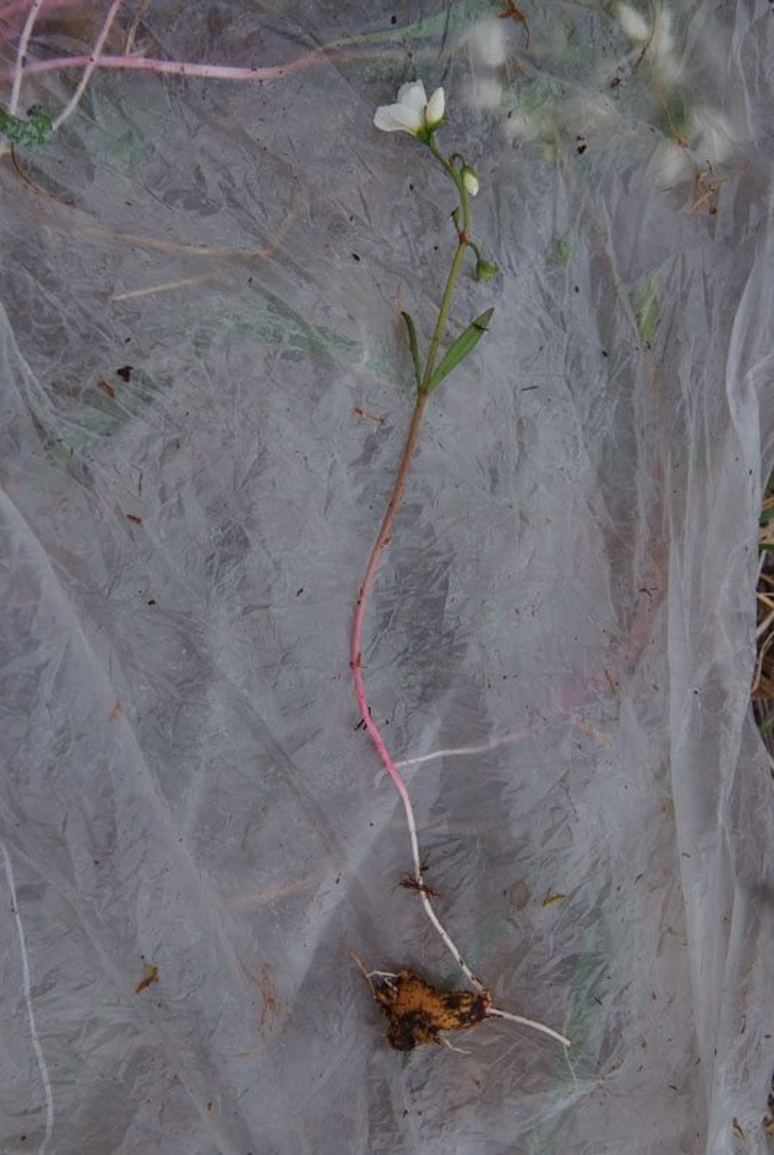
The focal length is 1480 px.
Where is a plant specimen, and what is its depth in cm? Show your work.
Position in the image: (430, 378)
Edge pixels: (415, 1042), (423, 88)
Span in pixels = sqrt((423 - 415)^2 + (1042 - 88)^2) = 954 px
True span: about 16.2 cm
Depth = focal length * true span / span in pixels = 1480 * 16.2 / 954 = 25.1 cm
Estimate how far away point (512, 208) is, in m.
0.262
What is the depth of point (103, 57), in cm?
25.0
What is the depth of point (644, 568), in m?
0.264
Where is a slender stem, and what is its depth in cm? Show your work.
Position in the image: (372, 570)
Edge pixels: (430, 136), (488, 1011)
Span in pixels = sqrt((488 - 430)^2 + (1011 - 136)^2) = 877 px
True span: about 14.9 cm
Depth = focal length * true span / span in pixels = 1480 * 14.9 / 877 = 25.1 cm
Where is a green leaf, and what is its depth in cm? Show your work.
Position in the image: (460, 349)
Edge pixels: (427, 391), (492, 308)
Span in pixels = sqrt((492 - 427)^2 + (391 - 308)^2) = 105 px
True span: about 1.8 cm
Depth = focal length * true span / span in pixels = 1480 * 1.8 / 105 = 25.4 cm
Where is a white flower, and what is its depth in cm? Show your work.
Position in the image: (411, 110)
Edge pixels: (375, 123), (443, 99)
Span in pixels = sqrt((443 - 375)^2 + (123 - 99)^2) = 72 px
True span: about 1.2 cm
Depth = focal length * true span / span in pixels = 1480 * 1.2 / 72 = 24.7 cm
